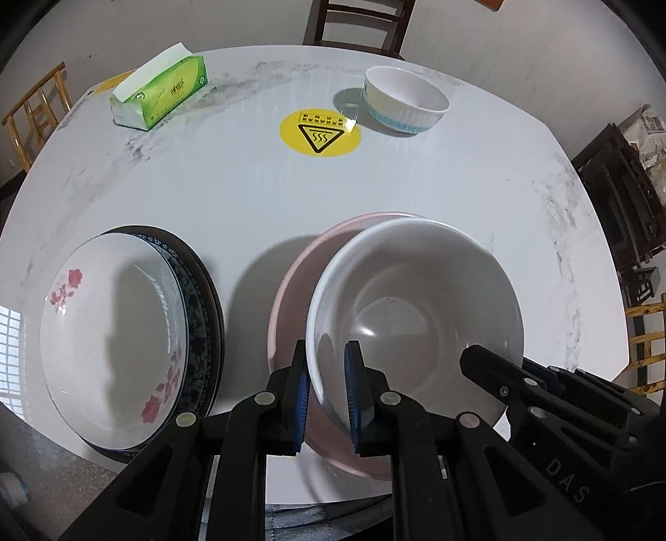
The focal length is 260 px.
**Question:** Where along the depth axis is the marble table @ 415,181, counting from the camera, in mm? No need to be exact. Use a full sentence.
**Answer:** The z-distance from the camera to the marble table @ 415,181 is 277 mm.

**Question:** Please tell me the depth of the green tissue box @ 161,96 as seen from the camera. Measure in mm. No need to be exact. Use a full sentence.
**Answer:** In camera coordinates, the green tissue box @ 161,96 has a depth of 234 mm.

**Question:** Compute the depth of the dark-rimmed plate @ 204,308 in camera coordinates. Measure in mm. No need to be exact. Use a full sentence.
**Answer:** The camera is separated from the dark-rimmed plate @ 204,308 by 168 mm.

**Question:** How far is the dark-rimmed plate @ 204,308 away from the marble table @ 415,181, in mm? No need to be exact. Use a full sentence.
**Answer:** A straight line from the dark-rimmed plate @ 204,308 to the marble table @ 415,181 would be 252 mm long.

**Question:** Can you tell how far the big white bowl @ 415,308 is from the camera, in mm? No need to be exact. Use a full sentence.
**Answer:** In camera coordinates, the big white bowl @ 415,308 has a depth of 163 mm.

